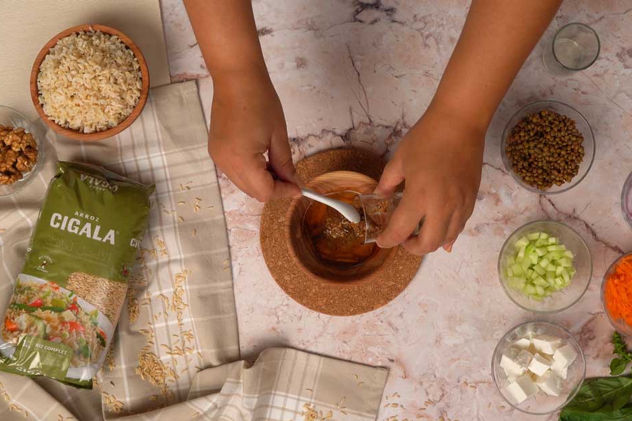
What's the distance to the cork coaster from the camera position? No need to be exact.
77 cm from the camera.
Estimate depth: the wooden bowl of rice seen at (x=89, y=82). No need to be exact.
About 73 cm.
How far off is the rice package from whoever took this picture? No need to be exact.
The depth is 75 cm.
